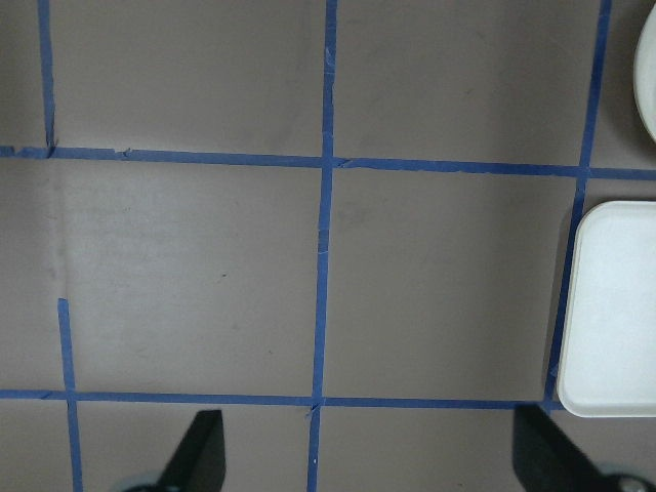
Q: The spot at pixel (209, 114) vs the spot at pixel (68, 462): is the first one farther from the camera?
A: no
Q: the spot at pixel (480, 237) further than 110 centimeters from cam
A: no
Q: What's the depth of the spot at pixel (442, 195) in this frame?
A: 44.5 centimeters
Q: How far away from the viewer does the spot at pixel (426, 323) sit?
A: 47.2 centimeters
